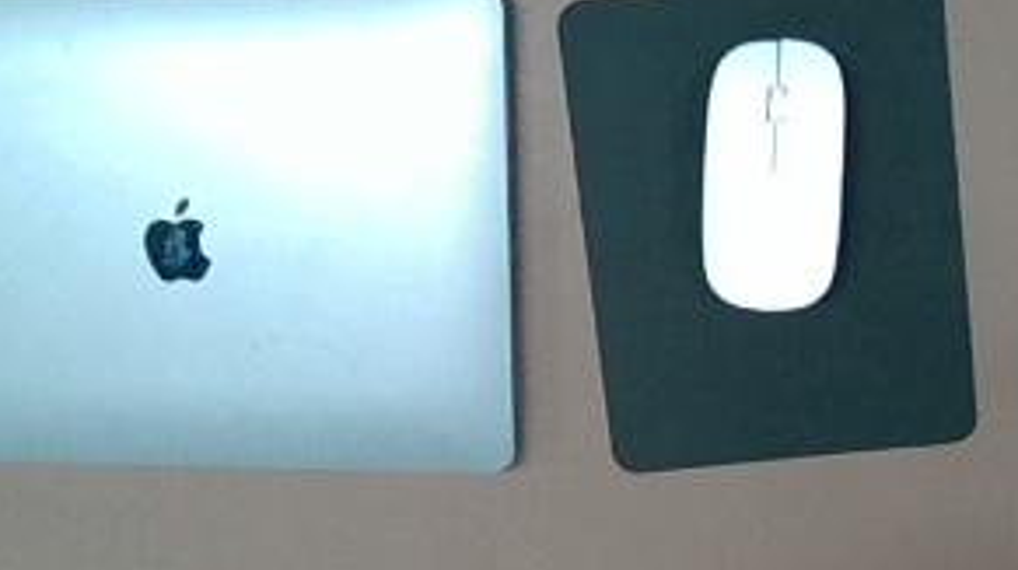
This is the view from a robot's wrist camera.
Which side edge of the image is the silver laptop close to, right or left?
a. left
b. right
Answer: a
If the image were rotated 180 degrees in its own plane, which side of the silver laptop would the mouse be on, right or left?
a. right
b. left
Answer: b
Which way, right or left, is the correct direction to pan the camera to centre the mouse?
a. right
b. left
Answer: a
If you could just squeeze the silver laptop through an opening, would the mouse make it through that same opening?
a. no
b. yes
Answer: b
